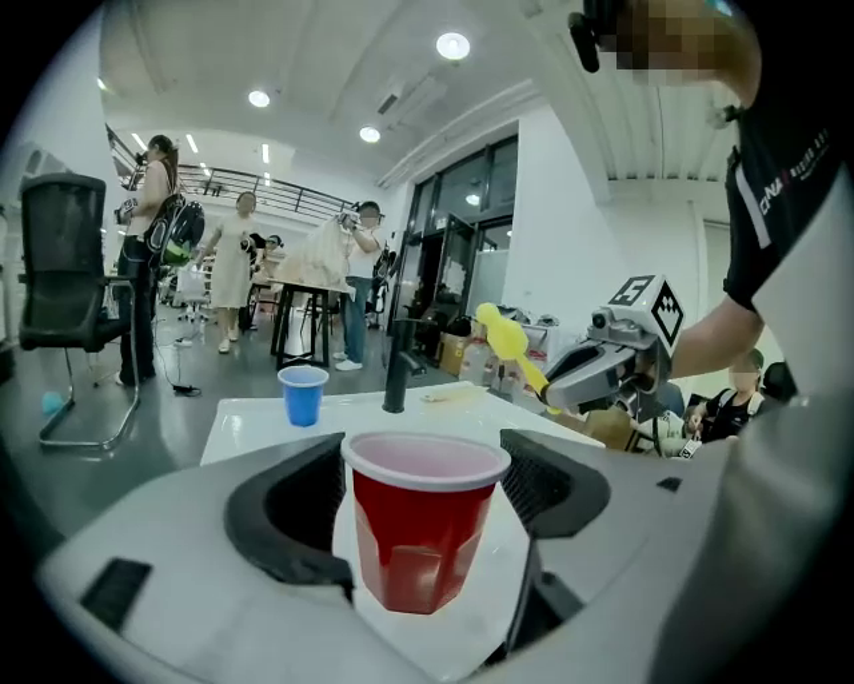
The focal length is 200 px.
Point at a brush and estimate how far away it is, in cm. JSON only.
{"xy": [507, 346], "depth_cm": 16.9}
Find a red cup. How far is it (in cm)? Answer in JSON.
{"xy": [423, 520], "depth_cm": 4.7}
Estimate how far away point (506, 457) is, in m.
0.067
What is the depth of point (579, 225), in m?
1.891
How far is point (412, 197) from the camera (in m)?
5.096
